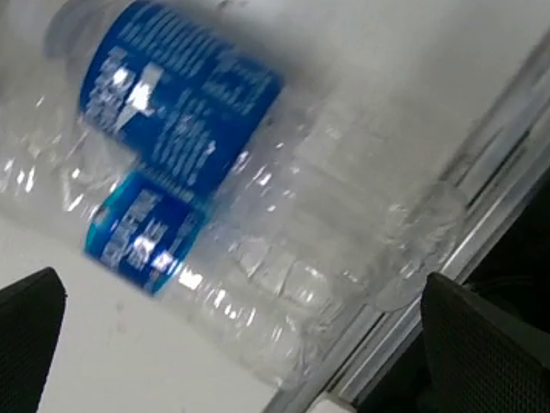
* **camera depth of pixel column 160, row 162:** 0.246 metres
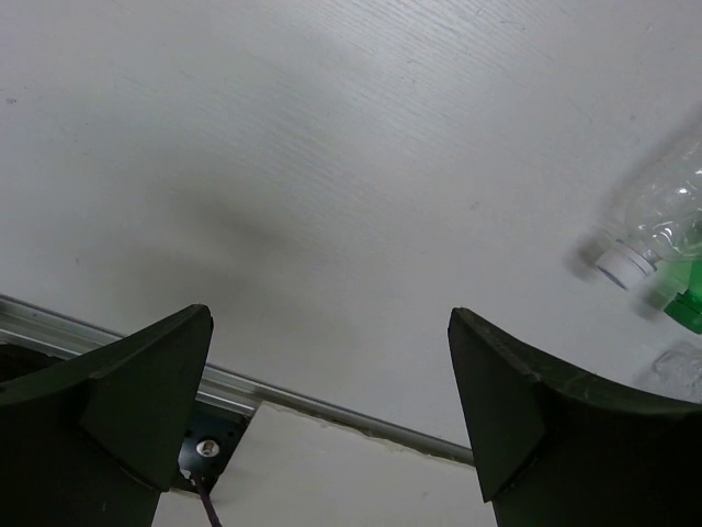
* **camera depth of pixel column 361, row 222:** 0.304 metres
